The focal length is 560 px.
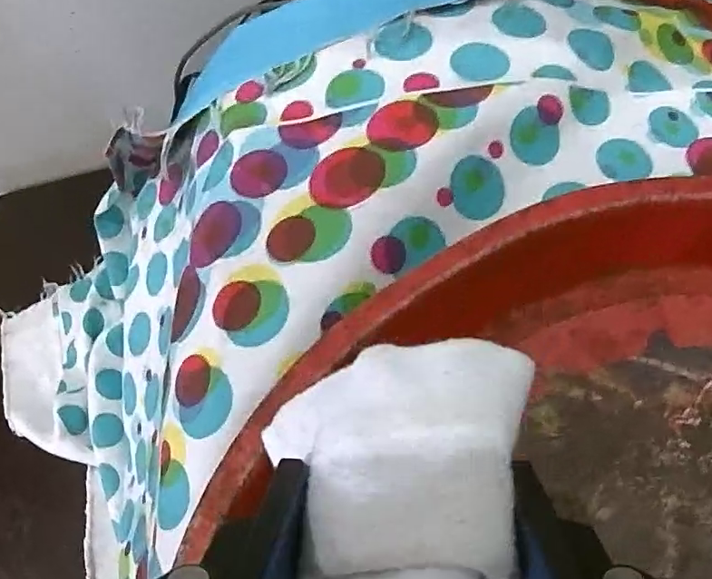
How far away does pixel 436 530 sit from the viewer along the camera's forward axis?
95 mm

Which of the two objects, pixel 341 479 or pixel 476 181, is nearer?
pixel 341 479

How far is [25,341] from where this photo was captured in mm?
394

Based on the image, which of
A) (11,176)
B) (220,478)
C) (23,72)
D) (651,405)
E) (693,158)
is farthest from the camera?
(11,176)

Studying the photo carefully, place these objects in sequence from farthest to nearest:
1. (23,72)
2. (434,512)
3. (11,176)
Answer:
(11,176), (23,72), (434,512)

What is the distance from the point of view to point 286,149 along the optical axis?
21.3cm

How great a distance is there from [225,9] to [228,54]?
0.369 ft

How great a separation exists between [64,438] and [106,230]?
5.57 inches

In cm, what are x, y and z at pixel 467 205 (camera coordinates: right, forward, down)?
(4.0, 19.6, -3.0)

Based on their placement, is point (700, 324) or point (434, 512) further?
point (700, 324)

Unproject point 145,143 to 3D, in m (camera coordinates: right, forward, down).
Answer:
(-0.109, 0.267, -0.076)

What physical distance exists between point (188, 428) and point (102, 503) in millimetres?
204

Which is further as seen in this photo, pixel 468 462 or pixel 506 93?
pixel 506 93

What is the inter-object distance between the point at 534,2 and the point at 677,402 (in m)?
0.183

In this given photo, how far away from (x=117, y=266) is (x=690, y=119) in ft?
1.151

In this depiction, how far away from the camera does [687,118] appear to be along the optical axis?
20.7 cm

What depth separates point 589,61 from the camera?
0.211 m

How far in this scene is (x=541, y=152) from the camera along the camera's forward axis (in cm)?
20.6

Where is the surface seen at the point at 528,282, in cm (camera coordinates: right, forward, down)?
(5.3, 16.7, -0.2)

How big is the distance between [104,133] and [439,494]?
448 millimetres

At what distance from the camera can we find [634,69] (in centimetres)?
21.8

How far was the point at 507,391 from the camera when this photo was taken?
11.7 cm

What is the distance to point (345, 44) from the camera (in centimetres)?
22.7
